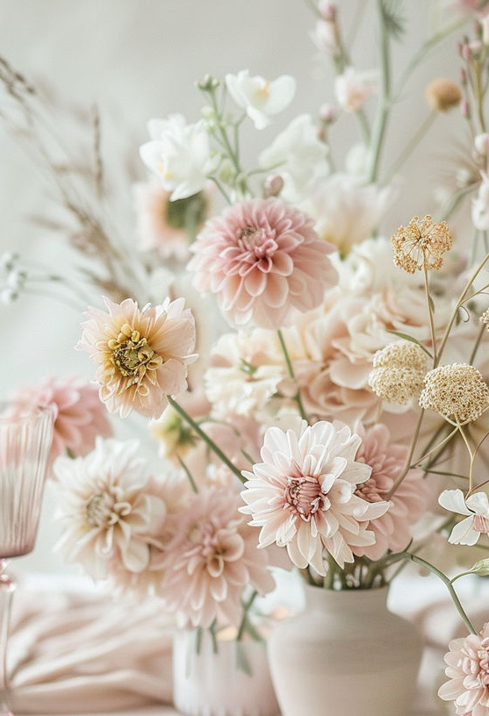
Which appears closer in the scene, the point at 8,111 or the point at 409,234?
the point at 409,234

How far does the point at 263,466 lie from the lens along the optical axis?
60 centimetres

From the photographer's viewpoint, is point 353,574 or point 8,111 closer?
point 353,574

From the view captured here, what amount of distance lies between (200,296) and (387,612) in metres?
0.30

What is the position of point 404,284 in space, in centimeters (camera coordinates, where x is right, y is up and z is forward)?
(13, 6, 85)

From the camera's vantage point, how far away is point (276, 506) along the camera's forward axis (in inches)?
23.5

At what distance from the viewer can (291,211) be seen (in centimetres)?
73

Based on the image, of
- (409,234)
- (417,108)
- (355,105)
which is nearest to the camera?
(409,234)

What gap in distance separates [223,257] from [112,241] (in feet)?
2.51

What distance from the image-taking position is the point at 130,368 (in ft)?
2.08

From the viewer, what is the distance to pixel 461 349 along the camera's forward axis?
0.80 meters

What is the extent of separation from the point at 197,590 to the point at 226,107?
82cm

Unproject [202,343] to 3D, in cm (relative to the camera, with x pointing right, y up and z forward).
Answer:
(-4, 1, 87)

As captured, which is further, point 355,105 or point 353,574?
point 355,105

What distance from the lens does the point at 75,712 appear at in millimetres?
895

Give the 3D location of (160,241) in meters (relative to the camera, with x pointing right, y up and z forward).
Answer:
(-0.08, 0.12, 1.04)

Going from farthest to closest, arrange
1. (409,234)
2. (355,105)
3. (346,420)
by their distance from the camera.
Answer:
(355,105)
(346,420)
(409,234)

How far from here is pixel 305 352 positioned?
2.66 ft

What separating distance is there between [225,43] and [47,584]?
2.49 feet

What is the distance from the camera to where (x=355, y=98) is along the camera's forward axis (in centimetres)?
98

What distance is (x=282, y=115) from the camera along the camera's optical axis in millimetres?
1421

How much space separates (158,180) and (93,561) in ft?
1.24

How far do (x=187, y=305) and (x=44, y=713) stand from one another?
1.23ft
